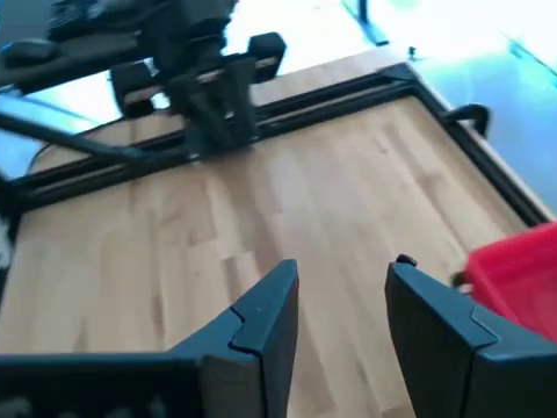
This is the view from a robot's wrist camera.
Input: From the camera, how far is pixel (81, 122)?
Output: Estimated at 775 millimetres.
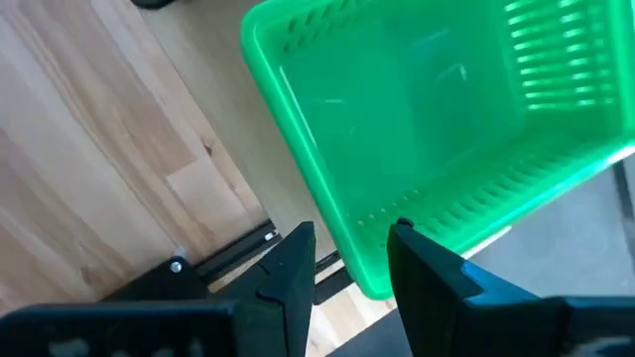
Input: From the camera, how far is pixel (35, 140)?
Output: Estimated at 271 millimetres.
